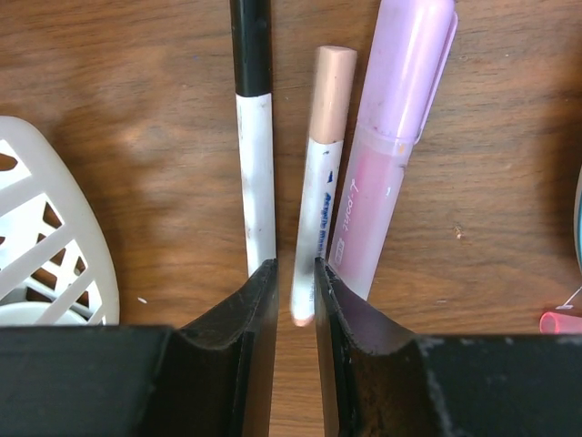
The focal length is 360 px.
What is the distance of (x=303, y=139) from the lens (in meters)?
0.137

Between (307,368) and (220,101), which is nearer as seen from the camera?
(220,101)

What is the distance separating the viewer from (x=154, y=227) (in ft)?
0.555

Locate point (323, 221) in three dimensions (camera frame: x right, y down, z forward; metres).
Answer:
(0.010, -0.001, 0.143)

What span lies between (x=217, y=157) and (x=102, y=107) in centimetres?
5.0

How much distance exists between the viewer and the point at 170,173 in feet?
0.503

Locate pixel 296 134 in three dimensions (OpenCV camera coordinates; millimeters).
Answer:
(-1, -34, 136)

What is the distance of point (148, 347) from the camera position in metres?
0.033

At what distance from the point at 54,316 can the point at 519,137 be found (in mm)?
178

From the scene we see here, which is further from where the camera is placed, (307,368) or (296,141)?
(307,368)

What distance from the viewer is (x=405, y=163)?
0.385ft

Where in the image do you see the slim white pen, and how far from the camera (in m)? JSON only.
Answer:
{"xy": [309, 209], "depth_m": 0.141}

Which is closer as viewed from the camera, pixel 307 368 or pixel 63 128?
pixel 63 128

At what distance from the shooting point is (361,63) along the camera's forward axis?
0.120 meters

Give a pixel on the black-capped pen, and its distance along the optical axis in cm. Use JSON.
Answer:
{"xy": [255, 181], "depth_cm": 13.8}

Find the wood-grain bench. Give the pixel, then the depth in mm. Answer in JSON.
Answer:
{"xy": [137, 137], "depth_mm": 147}

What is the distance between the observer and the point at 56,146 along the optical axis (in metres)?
0.154

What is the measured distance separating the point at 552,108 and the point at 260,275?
11.4cm

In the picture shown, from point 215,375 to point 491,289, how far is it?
0.150 meters

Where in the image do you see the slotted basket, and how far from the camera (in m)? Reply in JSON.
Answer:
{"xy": [86, 250], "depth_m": 0.144}

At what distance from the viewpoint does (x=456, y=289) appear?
163 mm
